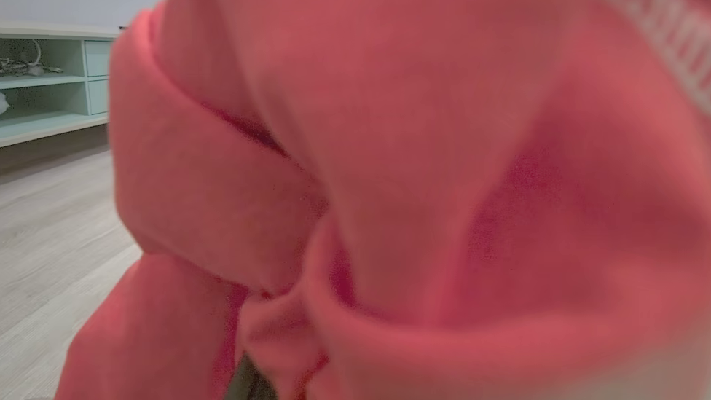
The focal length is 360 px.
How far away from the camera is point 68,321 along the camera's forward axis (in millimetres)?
710

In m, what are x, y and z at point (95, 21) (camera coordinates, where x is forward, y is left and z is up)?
(1.618, 1.267, 0.869)

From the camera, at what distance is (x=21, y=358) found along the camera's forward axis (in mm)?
614

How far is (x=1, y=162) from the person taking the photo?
4.122 ft

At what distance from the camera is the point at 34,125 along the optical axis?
3.784ft

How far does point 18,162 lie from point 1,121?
0.207 meters

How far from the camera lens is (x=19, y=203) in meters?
1.043

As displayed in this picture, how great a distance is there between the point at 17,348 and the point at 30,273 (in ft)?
0.806

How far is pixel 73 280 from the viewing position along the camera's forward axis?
811 mm

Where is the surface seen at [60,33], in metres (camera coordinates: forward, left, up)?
(1.120, 1.004, 0.569)

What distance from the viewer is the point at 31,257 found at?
852mm

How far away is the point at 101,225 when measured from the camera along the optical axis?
103.5 cm

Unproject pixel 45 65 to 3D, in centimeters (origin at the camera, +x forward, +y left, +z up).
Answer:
(125.0, 117.7, 50.9)

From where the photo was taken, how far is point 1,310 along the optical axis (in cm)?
69.3
